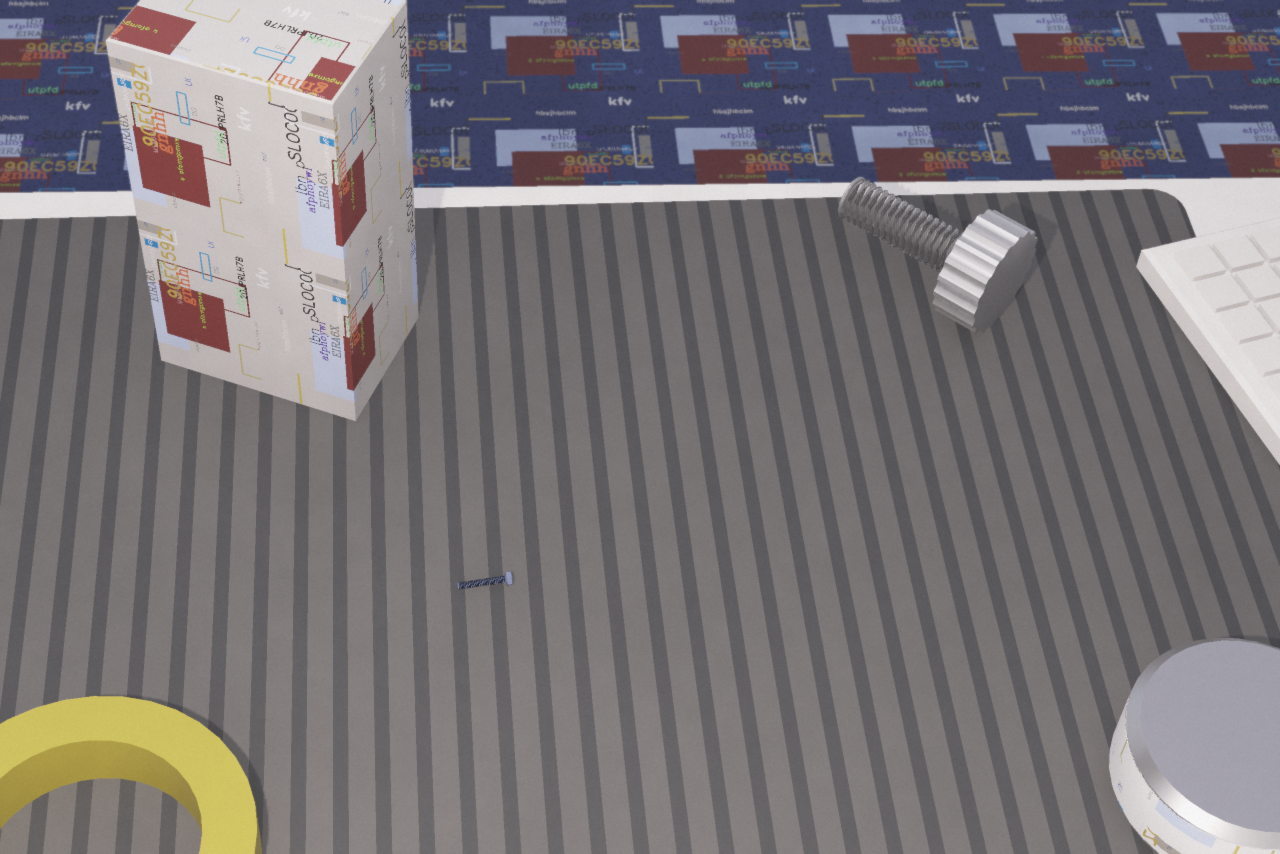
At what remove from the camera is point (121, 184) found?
1999 mm

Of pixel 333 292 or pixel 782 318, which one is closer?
pixel 333 292

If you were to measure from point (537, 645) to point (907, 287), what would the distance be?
0.803ft

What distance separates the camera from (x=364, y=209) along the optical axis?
0.771 m

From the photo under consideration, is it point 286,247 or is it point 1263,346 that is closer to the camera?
point 286,247

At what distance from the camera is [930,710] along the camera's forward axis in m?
0.758

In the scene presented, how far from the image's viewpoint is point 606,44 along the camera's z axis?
85.62 inches

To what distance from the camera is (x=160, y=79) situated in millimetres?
731

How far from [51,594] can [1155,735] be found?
397mm

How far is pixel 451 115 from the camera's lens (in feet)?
6.854

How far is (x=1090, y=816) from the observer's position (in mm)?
733

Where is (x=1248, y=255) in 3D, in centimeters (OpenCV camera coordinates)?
(26.0, -7.3, 89.9)

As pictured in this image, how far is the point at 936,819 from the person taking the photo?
729 mm

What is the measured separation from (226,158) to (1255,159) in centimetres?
157.1

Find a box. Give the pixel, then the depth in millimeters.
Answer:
(273, 188), 751 millimeters

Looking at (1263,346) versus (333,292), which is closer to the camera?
(333,292)

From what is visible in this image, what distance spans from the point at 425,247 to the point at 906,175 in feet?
4.038

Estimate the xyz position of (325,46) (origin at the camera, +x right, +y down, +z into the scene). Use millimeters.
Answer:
(-109, -132, 729)
